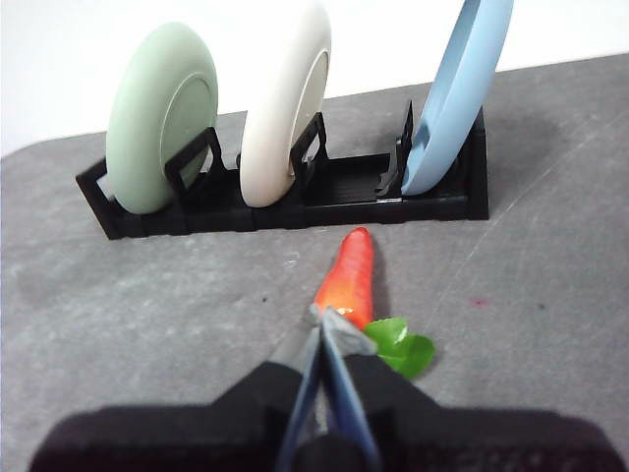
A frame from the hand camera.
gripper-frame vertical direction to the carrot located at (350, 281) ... Down
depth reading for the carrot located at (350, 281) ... 29.4cm
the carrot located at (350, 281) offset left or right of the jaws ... Right 1.9cm
